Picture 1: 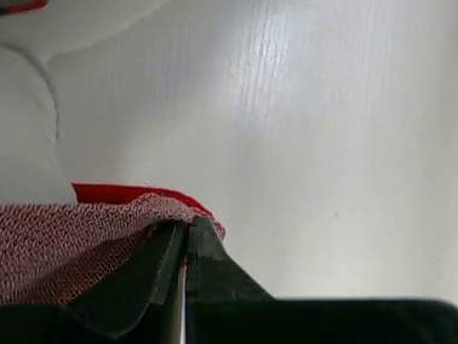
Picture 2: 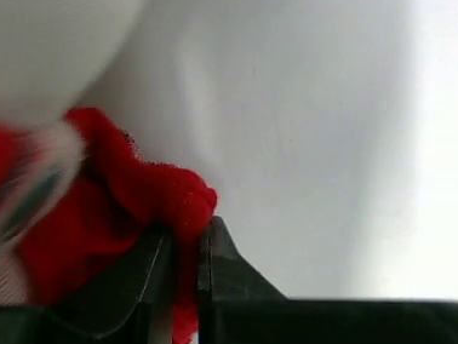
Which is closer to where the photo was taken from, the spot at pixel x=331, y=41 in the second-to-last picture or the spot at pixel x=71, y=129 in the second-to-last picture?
the spot at pixel x=71, y=129 in the second-to-last picture
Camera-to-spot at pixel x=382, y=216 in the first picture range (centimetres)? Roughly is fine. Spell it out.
thirty-two centimetres
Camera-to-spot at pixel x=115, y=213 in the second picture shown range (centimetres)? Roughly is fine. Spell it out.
fifteen centimetres
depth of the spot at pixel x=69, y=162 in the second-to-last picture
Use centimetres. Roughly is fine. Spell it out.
twenty-five centimetres
